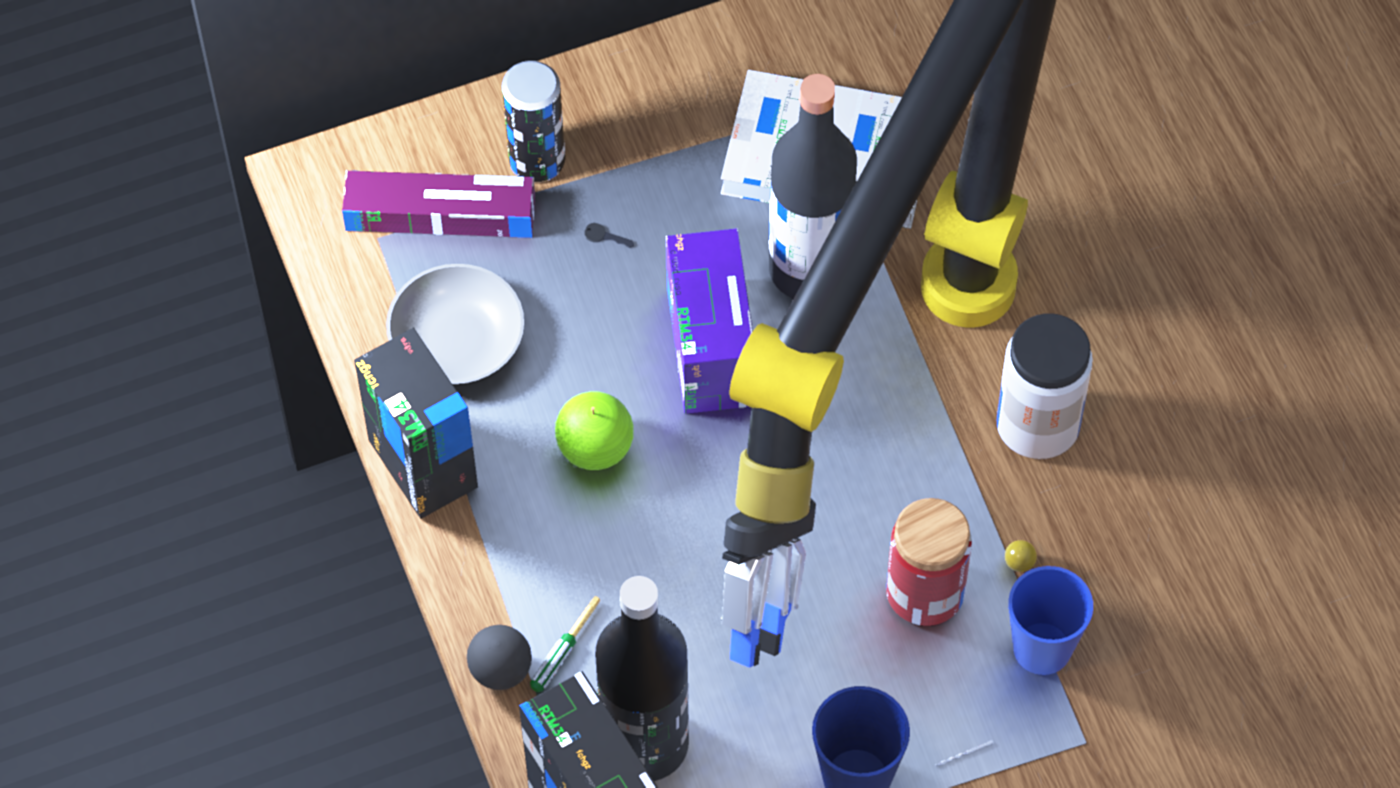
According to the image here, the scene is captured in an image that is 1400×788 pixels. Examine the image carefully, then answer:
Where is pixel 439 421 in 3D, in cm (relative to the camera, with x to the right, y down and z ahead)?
(-22.4, 2.4, 316.6)

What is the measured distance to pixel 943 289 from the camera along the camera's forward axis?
336.5 cm

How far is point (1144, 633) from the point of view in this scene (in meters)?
3.24

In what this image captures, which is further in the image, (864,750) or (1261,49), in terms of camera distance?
(1261,49)

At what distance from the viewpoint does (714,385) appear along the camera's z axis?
10.834 ft

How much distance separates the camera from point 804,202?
3.25 meters

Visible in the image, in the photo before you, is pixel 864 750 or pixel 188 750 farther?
pixel 188 750

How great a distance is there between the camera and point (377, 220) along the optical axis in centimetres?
341.6

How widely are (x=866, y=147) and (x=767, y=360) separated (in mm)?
530

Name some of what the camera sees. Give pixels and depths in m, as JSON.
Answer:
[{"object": "cup", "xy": [1048, 617], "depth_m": 3.230}]

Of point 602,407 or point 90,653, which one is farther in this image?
point 90,653

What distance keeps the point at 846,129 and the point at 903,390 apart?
268 millimetres

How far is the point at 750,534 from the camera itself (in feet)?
9.84

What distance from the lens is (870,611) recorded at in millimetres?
3250

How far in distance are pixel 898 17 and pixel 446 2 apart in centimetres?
43.8

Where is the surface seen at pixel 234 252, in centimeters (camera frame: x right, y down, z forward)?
(-53.7, -16.3, 425.4)

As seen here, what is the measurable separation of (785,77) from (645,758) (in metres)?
0.71

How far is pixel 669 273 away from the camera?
3.33 meters
